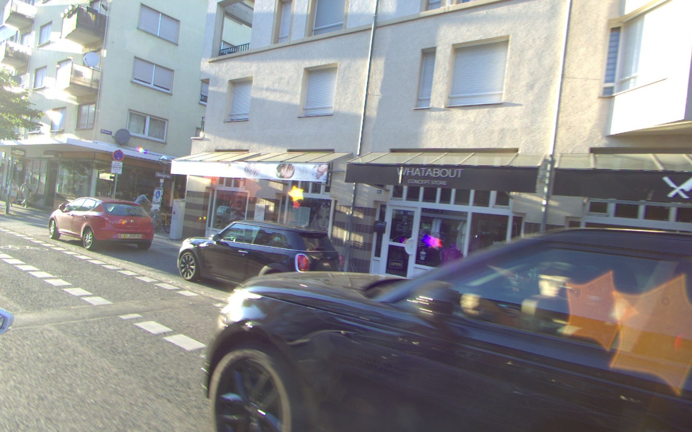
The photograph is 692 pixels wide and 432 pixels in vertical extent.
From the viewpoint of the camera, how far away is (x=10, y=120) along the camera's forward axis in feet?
58.7

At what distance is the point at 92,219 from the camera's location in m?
9.85

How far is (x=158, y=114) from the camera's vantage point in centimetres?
2220

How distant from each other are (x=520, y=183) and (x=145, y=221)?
10.1m

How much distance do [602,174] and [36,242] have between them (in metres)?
14.0

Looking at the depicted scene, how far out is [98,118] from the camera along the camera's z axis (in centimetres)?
2031

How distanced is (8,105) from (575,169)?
24163mm

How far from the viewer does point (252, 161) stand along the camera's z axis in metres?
13.6

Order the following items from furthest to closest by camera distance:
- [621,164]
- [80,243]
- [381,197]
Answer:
[80,243] > [381,197] > [621,164]

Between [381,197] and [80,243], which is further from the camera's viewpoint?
[80,243]

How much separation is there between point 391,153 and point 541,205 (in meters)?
4.13

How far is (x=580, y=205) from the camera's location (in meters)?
7.86

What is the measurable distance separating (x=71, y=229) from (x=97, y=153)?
12293 millimetres

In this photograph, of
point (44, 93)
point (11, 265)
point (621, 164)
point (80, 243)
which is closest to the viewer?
point (11, 265)

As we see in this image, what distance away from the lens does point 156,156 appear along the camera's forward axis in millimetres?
22354

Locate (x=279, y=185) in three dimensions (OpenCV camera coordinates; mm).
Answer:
(-2411, -1384, 12616)

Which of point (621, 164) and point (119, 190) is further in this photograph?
point (119, 190)

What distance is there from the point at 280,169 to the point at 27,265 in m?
6.21

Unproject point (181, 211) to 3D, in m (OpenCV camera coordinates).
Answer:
(-6.87, -0.57, 14.70)

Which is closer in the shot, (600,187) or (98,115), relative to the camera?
(600,187)

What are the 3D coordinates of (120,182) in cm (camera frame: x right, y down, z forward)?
(-1659, -301, 2595)

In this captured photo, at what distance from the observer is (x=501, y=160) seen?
8918 mm

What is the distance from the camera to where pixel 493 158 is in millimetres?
8843
